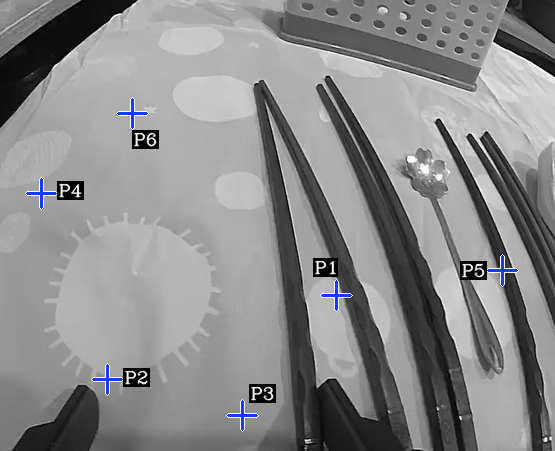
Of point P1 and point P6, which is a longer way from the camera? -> point P6
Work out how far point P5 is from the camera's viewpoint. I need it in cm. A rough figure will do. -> 16
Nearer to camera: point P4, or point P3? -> point P3
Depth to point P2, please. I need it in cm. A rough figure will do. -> 11
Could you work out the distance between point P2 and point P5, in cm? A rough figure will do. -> 18
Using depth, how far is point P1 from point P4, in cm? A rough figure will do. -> 14
